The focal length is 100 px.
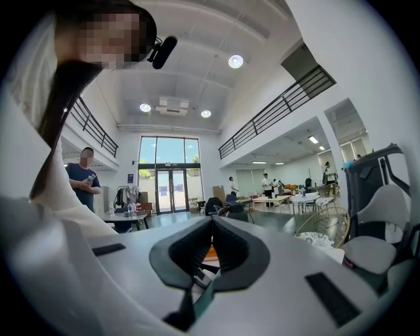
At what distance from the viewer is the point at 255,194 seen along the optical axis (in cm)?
551.6

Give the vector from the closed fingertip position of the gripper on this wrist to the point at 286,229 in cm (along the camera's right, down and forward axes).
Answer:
(161.2, 128.5, 152.7)

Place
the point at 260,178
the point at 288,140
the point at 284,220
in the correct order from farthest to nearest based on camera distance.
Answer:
the point at 260,178
the point at 288,140
the point at 284,220

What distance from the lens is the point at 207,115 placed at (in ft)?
15.244

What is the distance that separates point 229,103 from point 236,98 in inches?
19.56

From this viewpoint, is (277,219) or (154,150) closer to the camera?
(277,219)

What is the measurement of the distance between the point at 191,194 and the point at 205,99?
4983 mm

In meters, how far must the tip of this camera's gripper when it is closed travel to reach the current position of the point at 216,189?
5.172

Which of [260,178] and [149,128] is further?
[260,178]

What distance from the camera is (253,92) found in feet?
10.903

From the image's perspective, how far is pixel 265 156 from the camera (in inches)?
183.51

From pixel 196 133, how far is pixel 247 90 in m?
3.561

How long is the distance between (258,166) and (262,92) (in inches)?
178.46

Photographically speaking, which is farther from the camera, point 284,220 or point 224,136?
point 224,136

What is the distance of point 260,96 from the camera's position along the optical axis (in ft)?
10.047

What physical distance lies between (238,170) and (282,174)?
2.692 m

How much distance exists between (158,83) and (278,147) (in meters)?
5.666

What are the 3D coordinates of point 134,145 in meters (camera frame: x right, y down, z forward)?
(-3.963, -1.134, 4.191)

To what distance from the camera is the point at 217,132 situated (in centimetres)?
591.5

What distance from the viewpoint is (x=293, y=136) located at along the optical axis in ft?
8.730

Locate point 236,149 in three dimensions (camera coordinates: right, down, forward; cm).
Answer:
(109.8, -85.5, 447.8)

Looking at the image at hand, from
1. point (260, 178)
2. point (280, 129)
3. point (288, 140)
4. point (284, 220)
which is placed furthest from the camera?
point (260, 178)

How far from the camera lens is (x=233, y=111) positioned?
456.8cm

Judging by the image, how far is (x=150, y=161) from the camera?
14.950 ft

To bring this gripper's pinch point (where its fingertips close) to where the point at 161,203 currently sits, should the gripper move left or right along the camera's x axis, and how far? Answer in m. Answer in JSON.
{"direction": "left", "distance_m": 2.491}

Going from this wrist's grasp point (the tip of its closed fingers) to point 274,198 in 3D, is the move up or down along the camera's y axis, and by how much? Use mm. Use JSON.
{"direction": "down", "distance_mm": 960}

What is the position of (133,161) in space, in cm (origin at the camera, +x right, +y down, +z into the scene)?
(-381.2, -31.8, 404.1)
